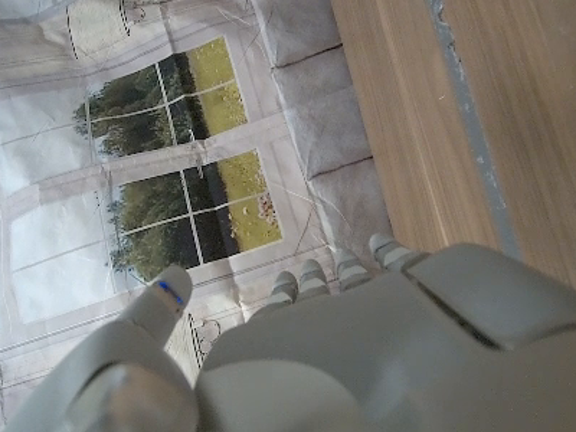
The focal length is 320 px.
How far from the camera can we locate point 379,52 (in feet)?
1.267

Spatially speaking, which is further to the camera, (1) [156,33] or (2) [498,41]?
(1) [156,33]

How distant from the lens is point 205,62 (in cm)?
54.3

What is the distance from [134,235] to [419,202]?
0.390 metres

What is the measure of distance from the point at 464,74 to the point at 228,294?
364 millimetres

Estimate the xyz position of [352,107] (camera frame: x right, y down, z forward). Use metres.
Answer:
(0.101, -0.161, 0.527)

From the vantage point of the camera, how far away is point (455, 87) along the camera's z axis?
0.256m

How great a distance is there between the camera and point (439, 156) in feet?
0.998

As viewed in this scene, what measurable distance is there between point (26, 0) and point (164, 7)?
0.939 feet

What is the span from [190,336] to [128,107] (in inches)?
14.22

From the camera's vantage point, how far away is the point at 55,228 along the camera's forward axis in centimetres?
45.9

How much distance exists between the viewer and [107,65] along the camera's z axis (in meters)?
0.549

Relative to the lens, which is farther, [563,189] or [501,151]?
[501,151]

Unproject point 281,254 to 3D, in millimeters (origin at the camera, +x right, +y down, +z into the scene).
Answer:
(-12, 53, 480)

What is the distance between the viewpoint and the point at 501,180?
0.230 m

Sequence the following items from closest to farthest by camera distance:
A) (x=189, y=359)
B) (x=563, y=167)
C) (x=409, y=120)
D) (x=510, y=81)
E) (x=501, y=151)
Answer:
(x=563, y=167) → (x=510, y=81) → (x=501, y=151) → (x=409, y=120) → (x=189, y=359)

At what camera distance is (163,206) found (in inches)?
18.89

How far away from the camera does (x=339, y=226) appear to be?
1.622 ft

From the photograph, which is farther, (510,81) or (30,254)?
(30,254)

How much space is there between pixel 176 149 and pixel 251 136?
0.124 m

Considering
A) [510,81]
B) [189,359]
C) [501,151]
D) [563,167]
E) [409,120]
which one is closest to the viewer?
[563,167]

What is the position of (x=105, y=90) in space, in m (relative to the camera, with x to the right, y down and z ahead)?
(-0.316, -0.200, 0.534)

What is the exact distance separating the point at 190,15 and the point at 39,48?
0.927 feet
